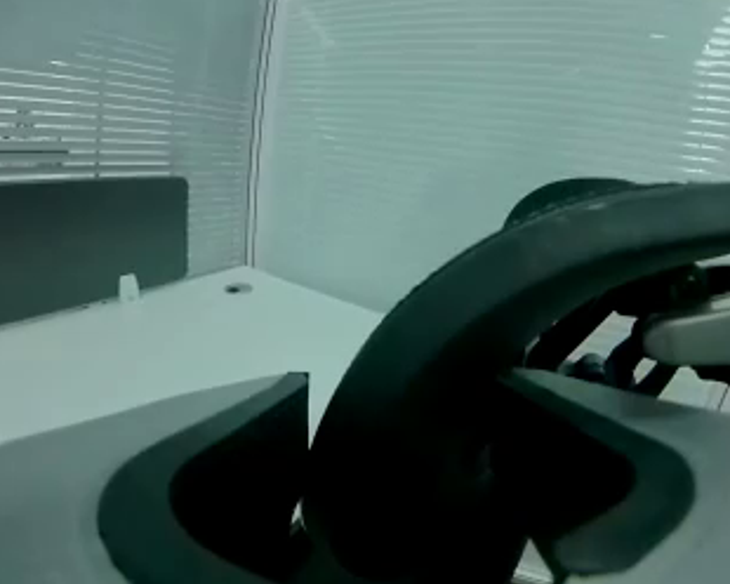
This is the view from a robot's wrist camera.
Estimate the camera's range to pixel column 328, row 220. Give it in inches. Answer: Maybe 33.1 in.
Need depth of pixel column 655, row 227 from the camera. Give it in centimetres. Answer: Estimated at 5.8 cm.
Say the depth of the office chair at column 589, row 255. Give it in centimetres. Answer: 6.2 cm or so.
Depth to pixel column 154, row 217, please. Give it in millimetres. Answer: Looks like 696 mm.
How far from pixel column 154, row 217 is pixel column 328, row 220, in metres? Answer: About 0.391 m.
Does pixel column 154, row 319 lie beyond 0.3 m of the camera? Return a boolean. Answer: True
